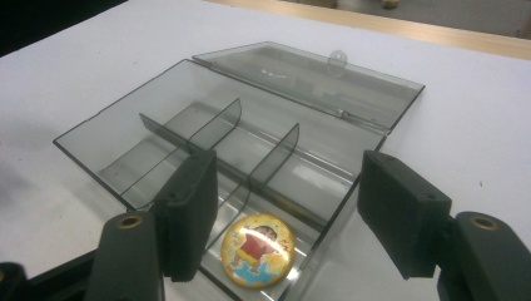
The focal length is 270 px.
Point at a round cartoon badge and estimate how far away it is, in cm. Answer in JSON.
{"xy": [258, 246], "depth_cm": 15.9}
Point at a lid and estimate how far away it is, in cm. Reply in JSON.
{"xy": [358, 94], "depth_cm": 26.2}
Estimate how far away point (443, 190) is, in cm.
18.6
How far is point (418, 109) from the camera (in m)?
0.242
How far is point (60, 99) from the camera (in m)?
0.295
